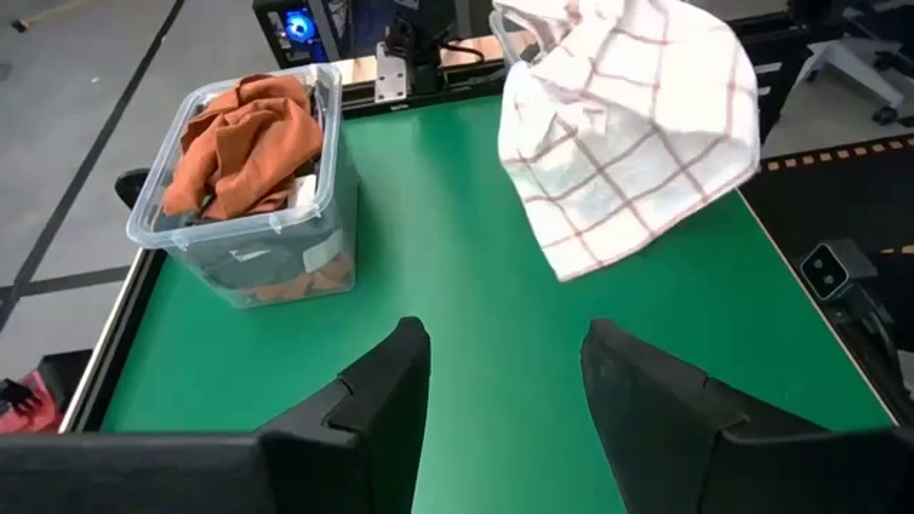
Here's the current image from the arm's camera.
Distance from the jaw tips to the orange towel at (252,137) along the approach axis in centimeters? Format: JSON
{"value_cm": 38.6}
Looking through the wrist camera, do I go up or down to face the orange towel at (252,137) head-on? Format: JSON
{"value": "up"}
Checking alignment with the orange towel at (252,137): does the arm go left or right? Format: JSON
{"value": "left"}
